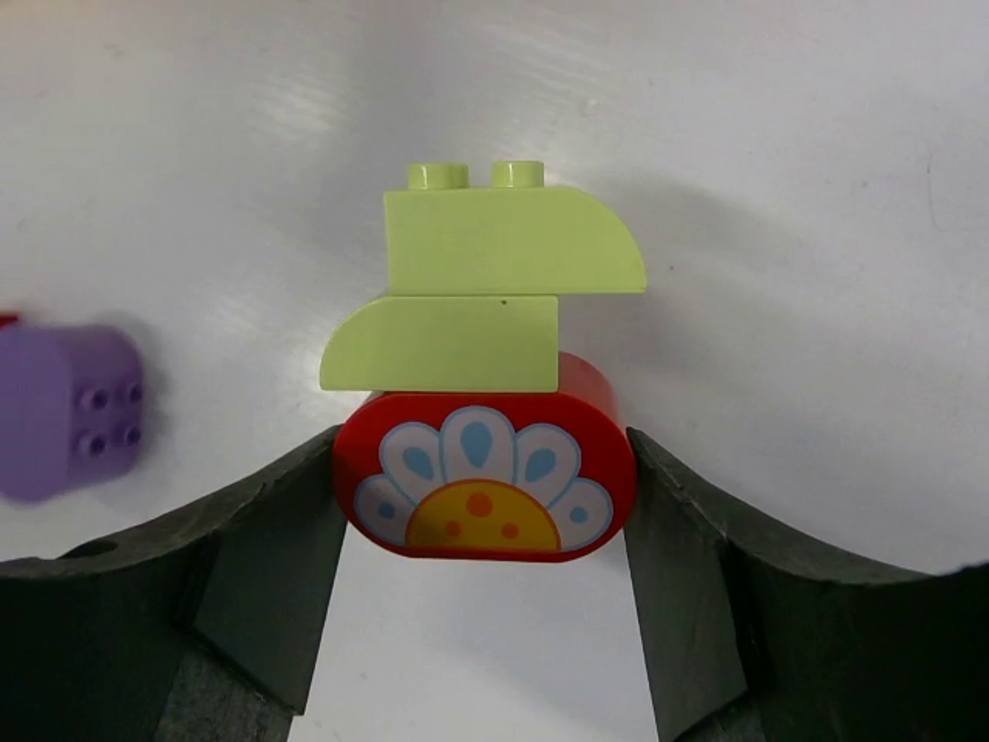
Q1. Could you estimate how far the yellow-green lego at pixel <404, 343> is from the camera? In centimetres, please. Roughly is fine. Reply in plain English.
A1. The yellow-green lego at pixel <404, 343> has a depth from the camera of 12cm.

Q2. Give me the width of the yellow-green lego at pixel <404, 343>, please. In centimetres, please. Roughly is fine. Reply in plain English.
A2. The true width of the yellow-green lego at pixel <404, 343> is 2cm.

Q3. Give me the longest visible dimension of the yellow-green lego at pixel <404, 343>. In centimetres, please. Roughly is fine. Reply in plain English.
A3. The longest visible dimension of the yellow-green lego at pixel <404, 343> is 4cm.

